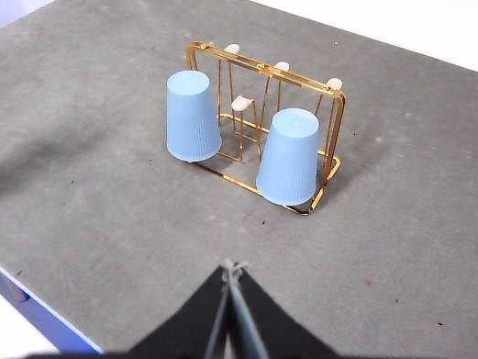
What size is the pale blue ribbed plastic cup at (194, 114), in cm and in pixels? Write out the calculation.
True size ≈ 12.1 cm
Opposite edges: (194, 71), (194, 161)
Size in pixels = 161 − 71 = 90 px
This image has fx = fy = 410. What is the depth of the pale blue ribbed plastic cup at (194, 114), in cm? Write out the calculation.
Distance from the camera = focal length × true size ÷ size in pixels = 410 × 12.1 ÷ 90 = 55.1 cm
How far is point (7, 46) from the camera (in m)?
0.849
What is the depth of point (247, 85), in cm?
76.6
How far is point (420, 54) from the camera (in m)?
0.815
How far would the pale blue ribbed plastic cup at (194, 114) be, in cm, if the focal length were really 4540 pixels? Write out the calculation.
Distance from the camera = focal length × true size ÷ size in pixels = 4540 × 12.1 ÷ 90 = 610.4 cm
